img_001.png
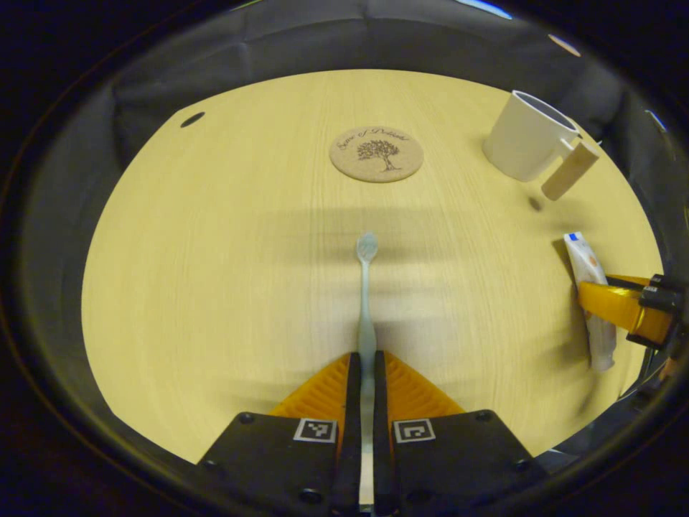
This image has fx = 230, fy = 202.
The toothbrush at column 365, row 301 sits 16.1cm from the camera.
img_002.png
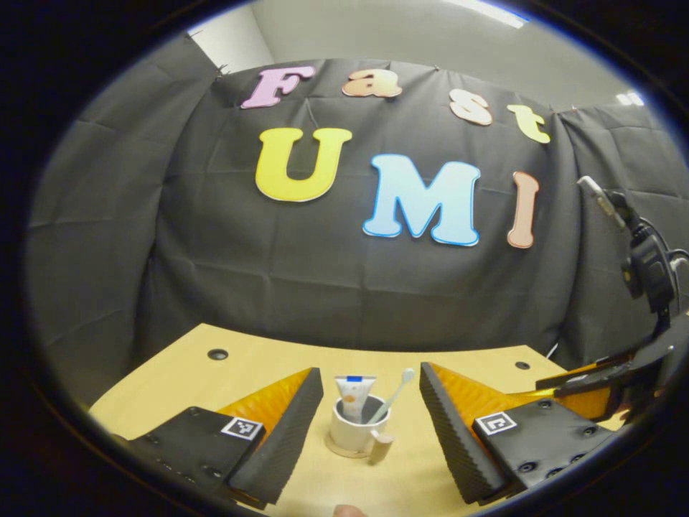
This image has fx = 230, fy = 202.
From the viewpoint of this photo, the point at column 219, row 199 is 77.5cm away.
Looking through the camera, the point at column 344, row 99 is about 76.1cm away.
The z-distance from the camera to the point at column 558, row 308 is 73.4cm.
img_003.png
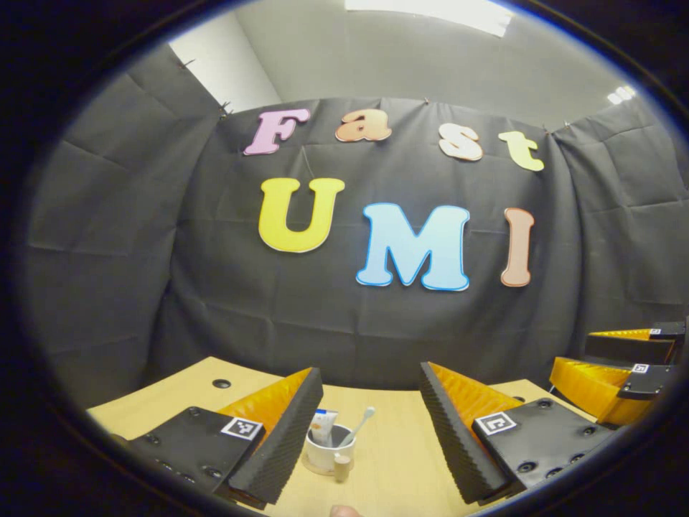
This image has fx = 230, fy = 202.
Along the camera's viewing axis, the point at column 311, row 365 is 76.4cm out.
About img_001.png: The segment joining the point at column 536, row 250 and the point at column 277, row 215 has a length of 24.9cm.
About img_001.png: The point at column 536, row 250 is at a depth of 16.6cm.
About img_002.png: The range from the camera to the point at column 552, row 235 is 72.1cm.
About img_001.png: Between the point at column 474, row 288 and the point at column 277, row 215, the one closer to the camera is the point at column 474, row 288.
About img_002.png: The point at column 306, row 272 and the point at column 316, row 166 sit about 43.7cm from each other.
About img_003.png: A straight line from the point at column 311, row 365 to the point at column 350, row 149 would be 103.3cm long.
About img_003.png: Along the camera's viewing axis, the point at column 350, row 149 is 93.3cm out.
